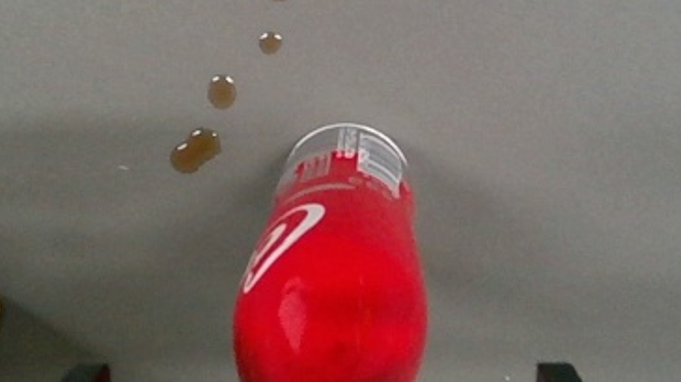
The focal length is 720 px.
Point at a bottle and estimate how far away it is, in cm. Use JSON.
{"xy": [329, 321], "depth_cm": 16.1}
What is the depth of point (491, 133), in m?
0.290
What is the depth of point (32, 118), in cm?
28.7
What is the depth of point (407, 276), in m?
0.183
